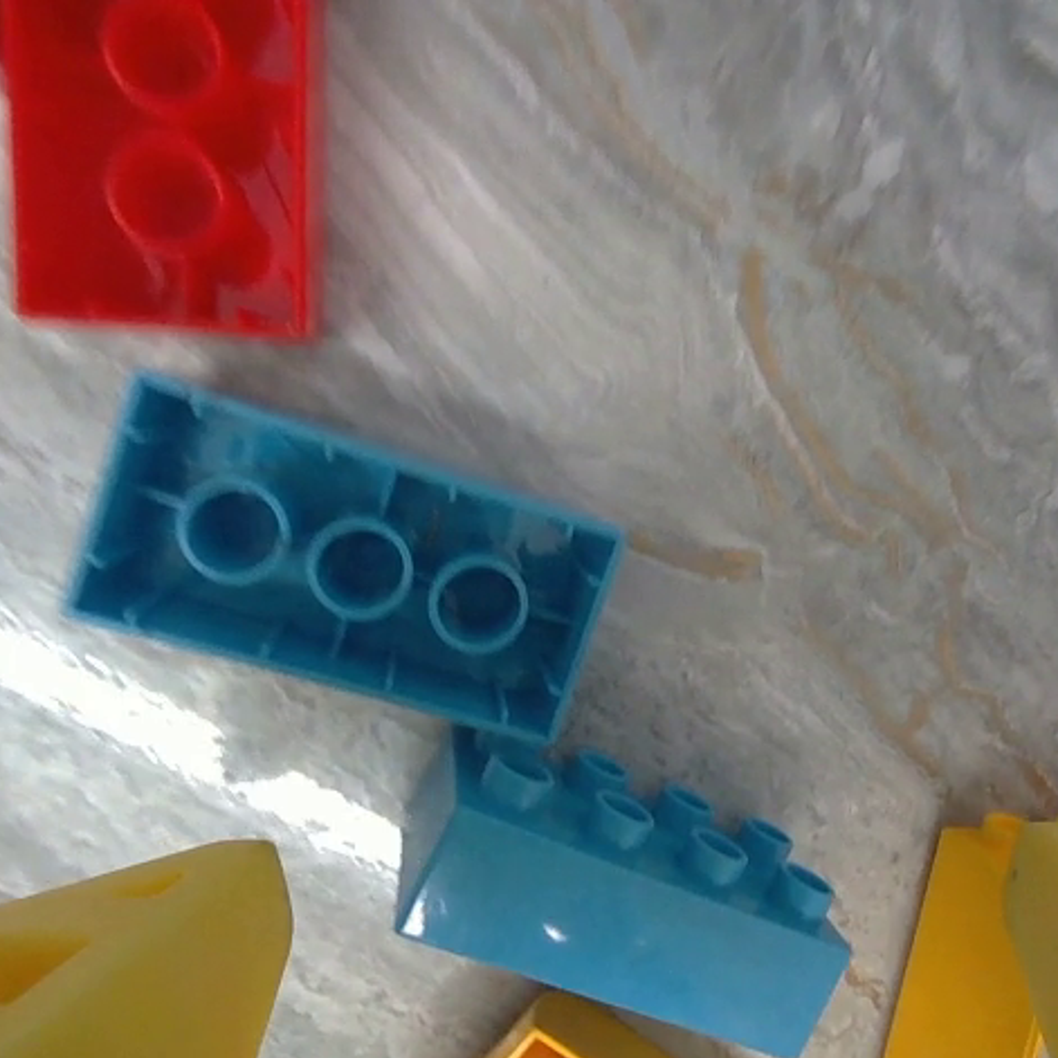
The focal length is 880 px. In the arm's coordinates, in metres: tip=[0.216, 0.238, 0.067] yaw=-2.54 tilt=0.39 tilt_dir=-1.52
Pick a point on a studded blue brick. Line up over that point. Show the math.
Studded blue brick: pixel (591, 922)
Where the gripper would land: (577, 723)
Error right in the picture: about -0.003 m
Error up in the picture: about -0.019 m
Picture right, in the arm's axes = (cos(yaw), sin(yaw)) = (cos(-2.54), sin(-2.54)) = (-0.824, -0.566)
Picture up, in the arm's axes = (-sin(yaw), cos(yaw)) = (0.566, -0.824)
Move = error right * picture right + error up * picture up = -0.003 * (-0.824, -0.566) + (-0.019) * (0.566, -0.824) = (-0.008, 0.017) m
Goal = tip + move = (0.216, 0.238) + (-0.008, 0.017) = (0.208, 0.255) m
Distance to move = sqrt((-0.008)^2 + 0.017^2) = 0.019 m
Lined up before the move (within 0.02 m)? 0.019 < 0.02, so yes
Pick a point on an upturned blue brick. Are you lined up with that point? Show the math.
Upturned blue brick: pixel (344, 564)
Where the gripper would land: (577, 723)
Error right in the picture: about -0.033 m
Error up in the picture: about 0.030 m
Picture right, in the arm's axes = (cos(yaw), sin(yaw)) = (cos(-2.54), sin(-2.54)) = (-0.824, -0.566)
Picture up, in the arm's axes = (-sin(yaw), cos(yaw)) = (0.566, -0.824)
Move = error right * picture right + error up * picture up = -0.033 * (-0.824, -0.566) + 0.030 * (0.566, -0.824) = (0.044, -0.006) m
Goal = tip + move = (0.216, 0.238) + (0.044, -0.006) = (0.260, 0.232) m
Distance to move = sqrt(0.044^2 + (-0.006)^2) = 0.044 m
Lined up (within 0.02 m)? 0.044 >= 0.02, so no
